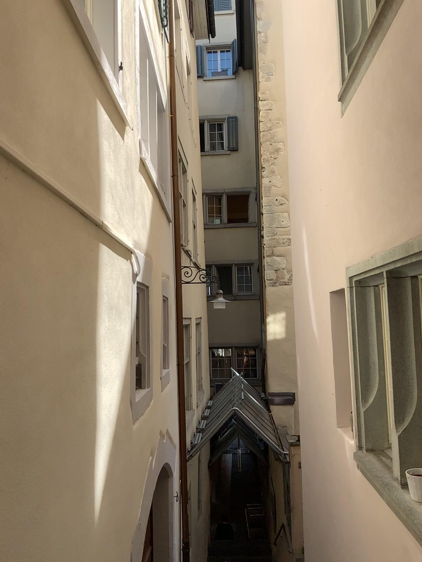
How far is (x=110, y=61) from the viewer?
10.5 feet

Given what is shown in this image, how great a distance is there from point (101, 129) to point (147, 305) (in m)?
2.10

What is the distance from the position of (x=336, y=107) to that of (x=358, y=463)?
267cm

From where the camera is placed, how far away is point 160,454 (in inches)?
181

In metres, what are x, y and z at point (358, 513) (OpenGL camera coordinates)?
(1.03, -1.65, -3.30)

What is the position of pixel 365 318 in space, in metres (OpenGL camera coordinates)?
(1.03, -0.26, -3.16)

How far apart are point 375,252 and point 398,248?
368 millimetres

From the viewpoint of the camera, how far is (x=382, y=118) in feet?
8.42

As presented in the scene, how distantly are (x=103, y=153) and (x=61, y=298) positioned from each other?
46.0 inches

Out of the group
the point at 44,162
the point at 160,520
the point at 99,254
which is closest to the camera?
the point at 44,162

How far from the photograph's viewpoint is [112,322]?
9.86 ft

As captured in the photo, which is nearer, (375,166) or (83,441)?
(83,441)

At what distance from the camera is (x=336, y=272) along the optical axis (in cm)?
388

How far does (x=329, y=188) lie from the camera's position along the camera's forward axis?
4.01 m

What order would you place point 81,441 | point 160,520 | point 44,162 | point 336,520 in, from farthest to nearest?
point 160,520 > point 336,520 > point 81,441 > point 44,162

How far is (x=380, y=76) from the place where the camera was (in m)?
2.58

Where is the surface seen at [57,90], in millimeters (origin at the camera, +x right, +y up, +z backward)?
(-675, 827, -2045)

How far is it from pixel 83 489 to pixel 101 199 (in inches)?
60.7

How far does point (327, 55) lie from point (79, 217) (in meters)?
2.82

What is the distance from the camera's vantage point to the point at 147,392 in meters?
4.24

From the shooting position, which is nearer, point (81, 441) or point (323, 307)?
point (81, 441)

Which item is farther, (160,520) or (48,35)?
(160,520)

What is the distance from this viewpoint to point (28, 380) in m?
1.69
